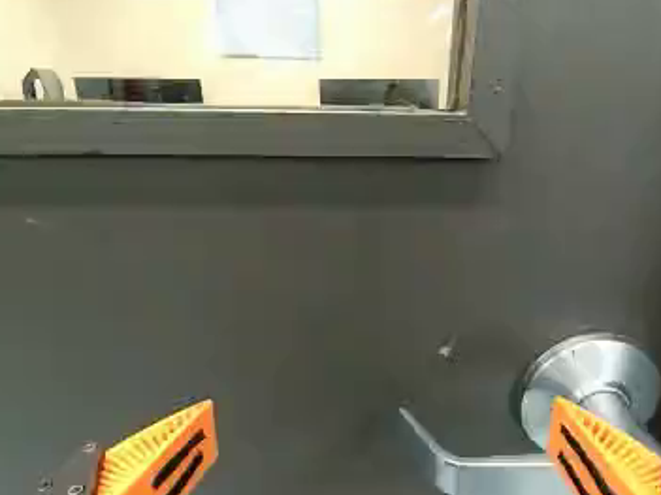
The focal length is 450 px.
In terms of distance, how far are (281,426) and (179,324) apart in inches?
3.53

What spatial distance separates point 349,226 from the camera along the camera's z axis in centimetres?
24.3

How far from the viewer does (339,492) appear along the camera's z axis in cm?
29.1

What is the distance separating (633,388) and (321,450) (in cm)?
19.8

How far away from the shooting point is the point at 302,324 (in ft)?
0.85

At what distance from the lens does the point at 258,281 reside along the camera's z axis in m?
0.25

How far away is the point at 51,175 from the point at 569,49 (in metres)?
0.26

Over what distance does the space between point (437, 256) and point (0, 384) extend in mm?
275

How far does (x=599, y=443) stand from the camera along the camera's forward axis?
13.3cm

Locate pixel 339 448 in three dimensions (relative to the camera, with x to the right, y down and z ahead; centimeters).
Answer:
(0.6, 13.3, 28.1)

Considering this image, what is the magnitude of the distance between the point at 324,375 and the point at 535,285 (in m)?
0.13

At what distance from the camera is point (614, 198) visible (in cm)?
23.0

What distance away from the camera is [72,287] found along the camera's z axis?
0.862 feet

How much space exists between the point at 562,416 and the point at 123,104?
24.4cm

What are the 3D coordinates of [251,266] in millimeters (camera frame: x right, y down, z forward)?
(-43, 12, 252)

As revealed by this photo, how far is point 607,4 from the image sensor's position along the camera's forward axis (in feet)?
0.69

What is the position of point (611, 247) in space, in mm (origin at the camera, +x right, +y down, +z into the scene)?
(154, 0, 237)

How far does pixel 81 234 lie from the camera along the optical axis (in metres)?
0.25
